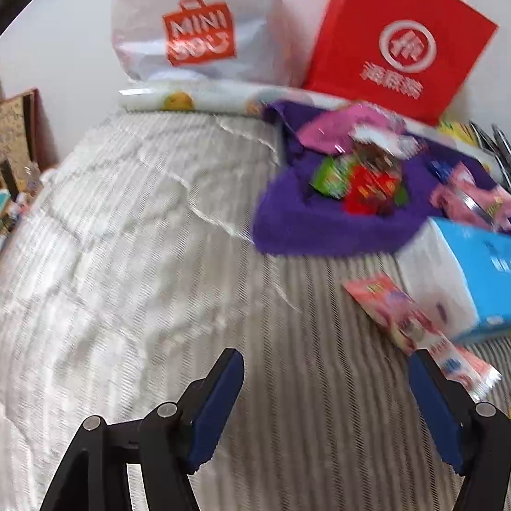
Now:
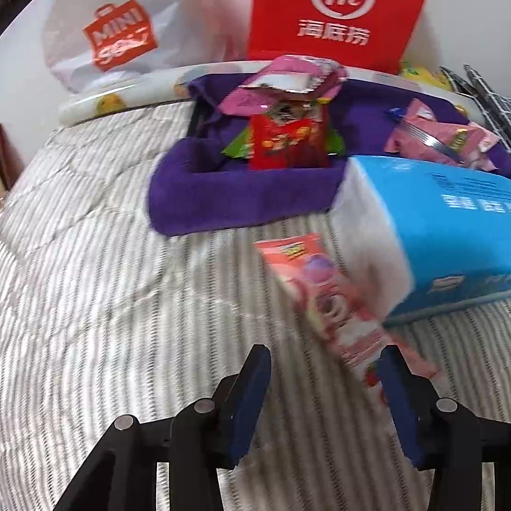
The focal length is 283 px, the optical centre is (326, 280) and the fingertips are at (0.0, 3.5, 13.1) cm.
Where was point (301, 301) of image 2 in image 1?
[386, 325]
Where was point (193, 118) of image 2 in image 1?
[283, 145]
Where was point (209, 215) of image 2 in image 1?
[312, 243]
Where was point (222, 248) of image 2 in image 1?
[318, 273]
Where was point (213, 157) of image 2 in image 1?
[303, 187]
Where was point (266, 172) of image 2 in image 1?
[363, 217]
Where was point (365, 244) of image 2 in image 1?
[437, 287]
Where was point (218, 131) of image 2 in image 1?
[297, 160]
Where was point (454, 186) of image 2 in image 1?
[498, 253]
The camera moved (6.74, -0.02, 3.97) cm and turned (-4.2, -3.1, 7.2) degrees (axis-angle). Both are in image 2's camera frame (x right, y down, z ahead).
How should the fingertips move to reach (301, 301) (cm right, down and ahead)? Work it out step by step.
Match in image 1: (386, 325)
Lens distortion: small
Corrected for the turn = (386, 325) rotated by (4.2, 3.1, -7.2) degrees = (406, 296)
Parallax in x = 406 - 301 = 105 px
Pixels from centre = 406 - 326 = 80 px
Depth = (focal length * move right - pixels from centre * move ahead) / parallax = (283 * 6.74 - 80 * 3.97) / 105 = (1907.42 - 317.6) / 105 = 1589.82 / 105 = 15.1 cm
Right of the camera = (x - centre x) * depth / focal length = (301 - 326) * 15.1 / 283 = -1.3 cm
Down from the camera = (y - centre y) * depth / focal length = (301 - 280) * 15.1 / 283 = 1.1 cm
Offset = (right, down, depth) - fingertips = (-1.3, 1.1, 15.1) - (0.0, 3.5, 13.1) = (-1.3, -2.4, 2.0) cm
Would closing now pinch that exact spot? no
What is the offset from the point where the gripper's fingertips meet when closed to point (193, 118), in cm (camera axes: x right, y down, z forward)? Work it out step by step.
Match in image 1: (283, 145)
Lens distortion: too large to triangulate
Depth by eye ~ 18.8 cm
Right of the camera ~ -11.0 cm
Down from the camera ~ -13.4 cm
Offset = (right, down, depth) - fingertips = (-11.0, -13.4, 18.8) - (0.0, 3.5, 13.1) = (-11.0, -16.9, 5.7) cm
Would closing now pinch that exact spot? no
